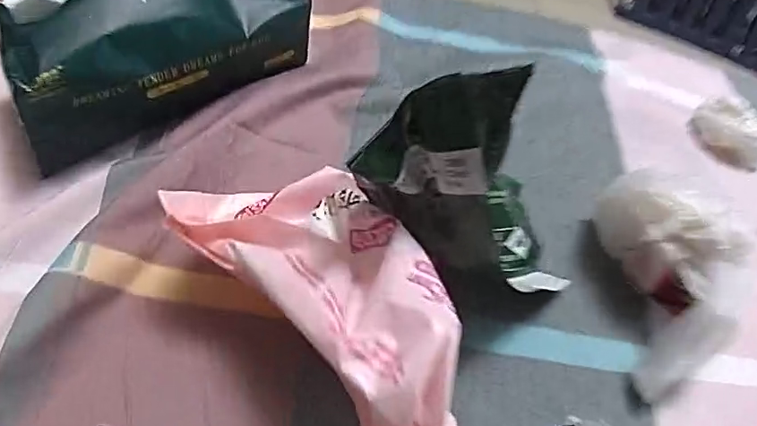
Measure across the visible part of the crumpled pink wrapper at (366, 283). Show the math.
Actual size ≈ 4.5 cm
Edges: (305, 336), (416, 242)
Apparent size = √((416 - 305)² + (336 - 242)²) = 145 px
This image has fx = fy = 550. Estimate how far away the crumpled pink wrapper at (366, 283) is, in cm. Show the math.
Distance = focal length · actual size / apparent size = 550 · 4.5 / 145 = 17.1 cm
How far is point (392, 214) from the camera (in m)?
0.17
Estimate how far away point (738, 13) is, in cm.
106.3
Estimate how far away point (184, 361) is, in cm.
20.5
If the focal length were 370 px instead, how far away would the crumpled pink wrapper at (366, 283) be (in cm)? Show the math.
Distance = focal length · actual size / apparent size = 370 · 4.5 / 145 = 11.5 cm
